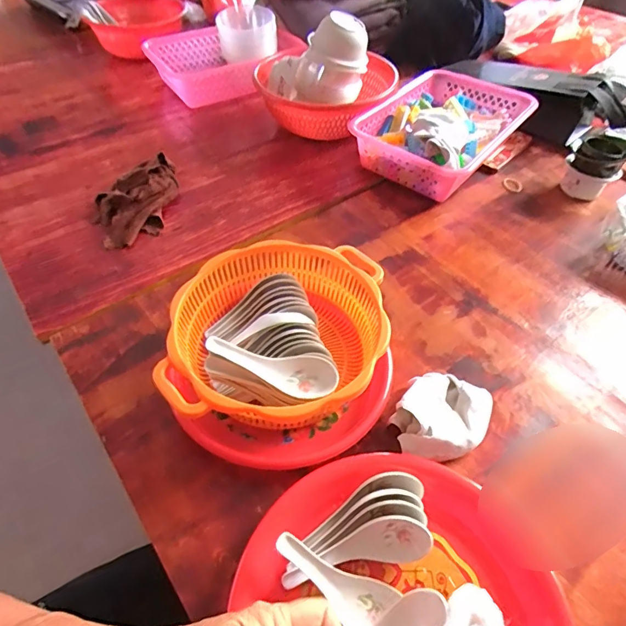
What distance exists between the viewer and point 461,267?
24.76 inches

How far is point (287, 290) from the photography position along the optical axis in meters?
0.522

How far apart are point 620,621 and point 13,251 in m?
0.829

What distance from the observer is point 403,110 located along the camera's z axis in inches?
30.79

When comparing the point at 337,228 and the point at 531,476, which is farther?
the point at 337,228

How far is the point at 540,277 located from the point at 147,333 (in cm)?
53.2

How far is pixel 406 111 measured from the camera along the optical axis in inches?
30.87

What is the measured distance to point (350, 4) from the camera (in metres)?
1.016

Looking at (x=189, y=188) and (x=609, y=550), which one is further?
(x=189, y=188)

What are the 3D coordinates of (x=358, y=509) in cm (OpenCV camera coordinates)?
(3.9, 16.9, 38.0)

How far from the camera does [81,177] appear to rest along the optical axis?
0.764 meters

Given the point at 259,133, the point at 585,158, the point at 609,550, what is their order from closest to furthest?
the point at 609,550 < the point at 585,158 < the point at 259,133

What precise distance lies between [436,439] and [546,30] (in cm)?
114.0

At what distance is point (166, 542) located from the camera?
0.392 metres

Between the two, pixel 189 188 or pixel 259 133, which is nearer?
pixel 189 188

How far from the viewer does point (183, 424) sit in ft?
1.370

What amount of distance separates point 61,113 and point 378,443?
0.934 meters

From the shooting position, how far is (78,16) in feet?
3.514

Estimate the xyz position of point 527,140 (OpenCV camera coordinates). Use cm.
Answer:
(40.7, -32.8, 83.9)

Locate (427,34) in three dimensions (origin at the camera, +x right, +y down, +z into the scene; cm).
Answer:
(26.6, -64.8, 102.9)

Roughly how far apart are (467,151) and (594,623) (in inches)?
24.85

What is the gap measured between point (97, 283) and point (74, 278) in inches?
1.50

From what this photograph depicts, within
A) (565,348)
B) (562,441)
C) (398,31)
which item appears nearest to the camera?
(562,441)
